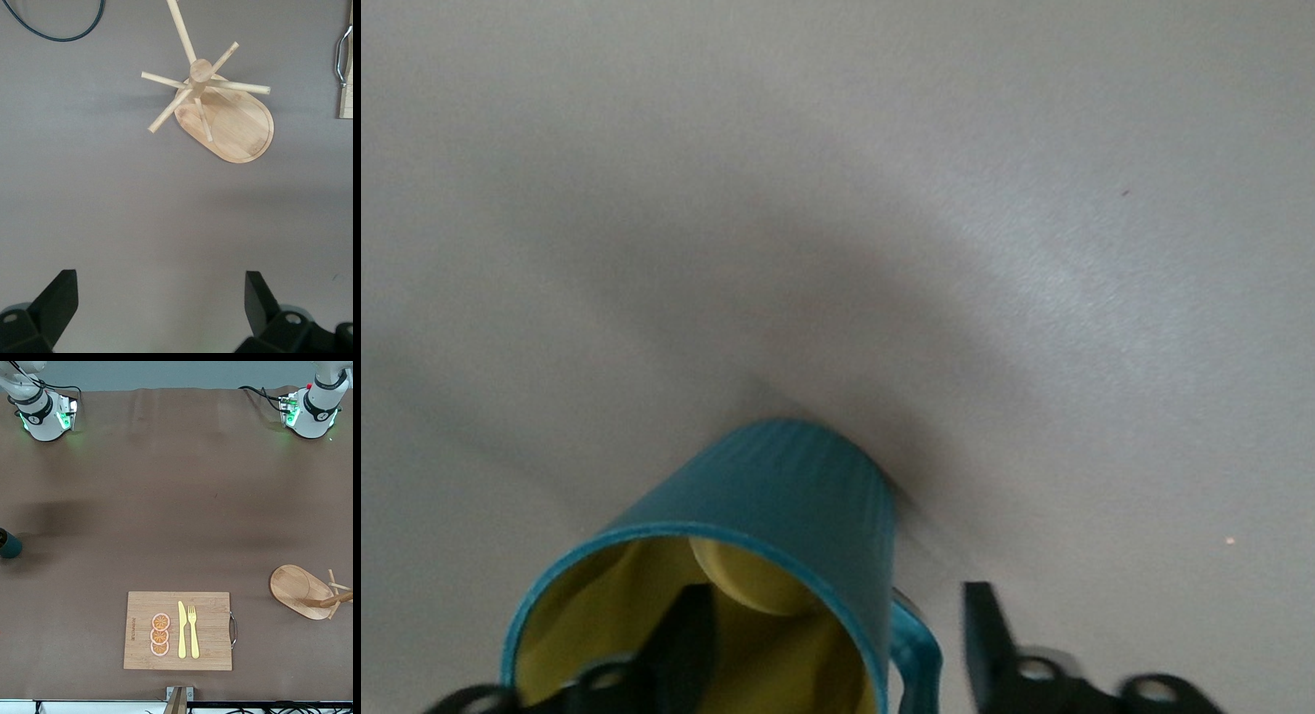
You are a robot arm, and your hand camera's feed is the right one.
Question: Is the cup seen at (794, 494) located at the right of the gripper, in this picture?
Answer: no

Question: What is the remaining forward travel for the fingers to reach the handle seen at (916, 670), in metres?
Answer: 0.039

Question: By how much, and which way, is the handle seen at (916, 670) off to the side of the gripper, in metres?
Answer: right: 0.024

Question: From the camera, how far is the cup seen at (794, 494), in metres?
Answer: 0.152

